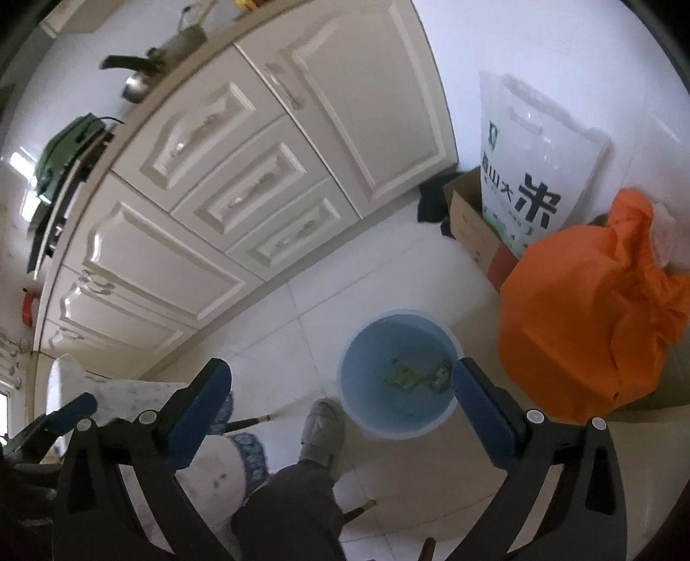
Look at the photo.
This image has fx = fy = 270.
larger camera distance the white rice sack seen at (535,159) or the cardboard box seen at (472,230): the cardboard box
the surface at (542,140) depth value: 260 millimeters
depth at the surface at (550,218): 342 millimeters
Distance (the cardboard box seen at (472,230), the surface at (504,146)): 277 millimeters
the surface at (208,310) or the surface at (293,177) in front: the surface at (293,177)
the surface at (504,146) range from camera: 352 millimeters
